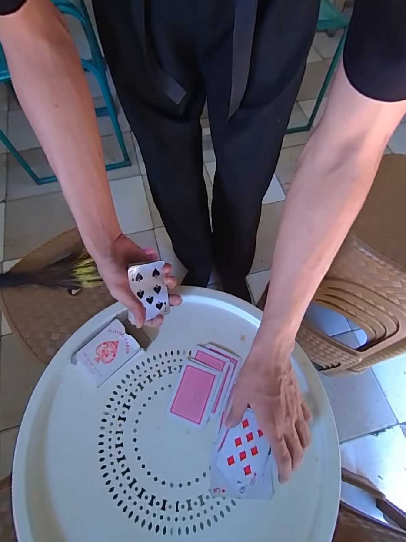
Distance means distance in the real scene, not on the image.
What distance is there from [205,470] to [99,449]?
0.157m

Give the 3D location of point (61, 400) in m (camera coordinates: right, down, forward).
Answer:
(-0.217, 0.198, 0.424)

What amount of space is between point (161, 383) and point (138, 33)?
51.4 centimetres

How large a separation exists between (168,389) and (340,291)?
1.267 ft

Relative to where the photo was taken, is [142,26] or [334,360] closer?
[142,26]

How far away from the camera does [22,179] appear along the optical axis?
4.072ft

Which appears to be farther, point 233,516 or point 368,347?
point 368,347

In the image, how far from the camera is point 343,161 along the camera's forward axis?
0.849 feet

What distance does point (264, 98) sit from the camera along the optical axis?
41.9cm

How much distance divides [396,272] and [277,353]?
0.863 feet

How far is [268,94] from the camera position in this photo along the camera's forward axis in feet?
1.364

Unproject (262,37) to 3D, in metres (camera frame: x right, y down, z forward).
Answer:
(0.080, -0.315, 0.374)

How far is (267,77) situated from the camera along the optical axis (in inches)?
15.90

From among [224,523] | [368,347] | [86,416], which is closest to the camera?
[224,523]

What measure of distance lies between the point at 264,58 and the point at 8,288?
1.953 ft

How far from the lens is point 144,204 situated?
1222mm

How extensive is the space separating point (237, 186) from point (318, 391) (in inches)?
15.24

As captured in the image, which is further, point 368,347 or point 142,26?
point 368,347

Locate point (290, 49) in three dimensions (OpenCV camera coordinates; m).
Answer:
(0.122, -0.308, 0.385)

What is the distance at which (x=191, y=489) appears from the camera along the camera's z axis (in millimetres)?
387

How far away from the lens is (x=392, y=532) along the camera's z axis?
1.460ft

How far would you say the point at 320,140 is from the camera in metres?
0.271

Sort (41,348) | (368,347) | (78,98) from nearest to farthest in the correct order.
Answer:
(78,98)
(41,348)
(368,347)
